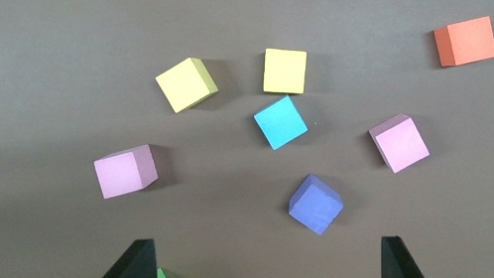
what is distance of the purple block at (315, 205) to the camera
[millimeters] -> 573 millimeters
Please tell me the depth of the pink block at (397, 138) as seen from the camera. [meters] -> 0.561 meters
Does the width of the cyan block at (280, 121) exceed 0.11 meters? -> no
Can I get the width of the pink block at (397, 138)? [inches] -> 2.4 inches
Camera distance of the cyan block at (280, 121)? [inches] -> 22.1 inches
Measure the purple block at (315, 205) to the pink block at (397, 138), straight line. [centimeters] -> 15.6 centimeters
